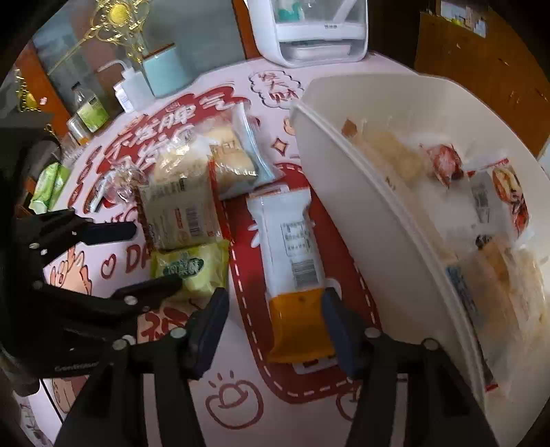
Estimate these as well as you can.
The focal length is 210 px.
From where the picture was taken, the spot at pixel <356, 193> is about 3.9 inches away.
The range from the camera to the spot at pixel <276, 160> is 8.4 inches.
Comparing the spot at pixel <262, 215> with the spot at pixel <322, 159>, the nearer to the camera is the spot at pixel <322, 159>.
The distance of the spot at pixel <312, 396> from the spot at pixel <262, 215> is about 5.5 inches.
Relative to the camera, the spot at pixel <249, 383> sits at a depth of 4.8 inches.
Of the pair the spot at pixel <312, 396> and the spot at pixel <249, 165>, the one farther out is the spot at pixel <249, 165>.
